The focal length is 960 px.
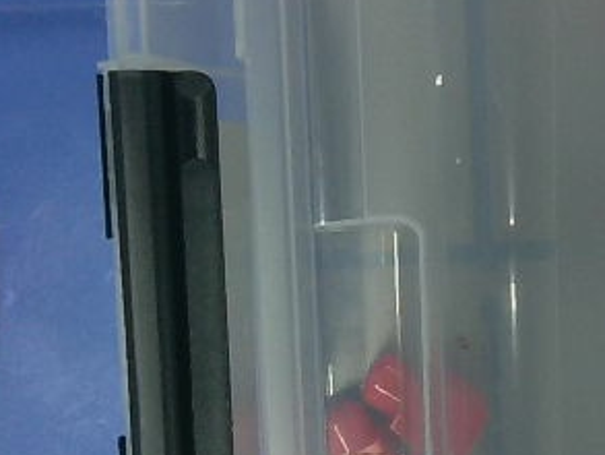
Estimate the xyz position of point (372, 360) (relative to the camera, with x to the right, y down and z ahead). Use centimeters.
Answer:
(3.5, 6.7, 48.0)

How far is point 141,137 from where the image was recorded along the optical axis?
1.019ft

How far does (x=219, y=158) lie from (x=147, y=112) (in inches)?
1.08

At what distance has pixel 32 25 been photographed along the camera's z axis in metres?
0.486

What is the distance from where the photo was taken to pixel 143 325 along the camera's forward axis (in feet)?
1.036

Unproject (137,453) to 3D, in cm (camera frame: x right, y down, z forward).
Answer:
(-5.4, 7.4, 32.0)

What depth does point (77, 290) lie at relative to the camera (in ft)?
1.631

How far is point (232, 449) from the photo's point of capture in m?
0.329

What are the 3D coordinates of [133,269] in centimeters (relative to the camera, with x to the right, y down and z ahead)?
(-5.4, 1.4, 31.5)

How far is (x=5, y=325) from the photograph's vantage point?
1.652ft

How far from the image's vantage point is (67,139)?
1.607 ft

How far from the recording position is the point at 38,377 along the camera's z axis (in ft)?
1.653

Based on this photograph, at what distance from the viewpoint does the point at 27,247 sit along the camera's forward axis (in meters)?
0.498
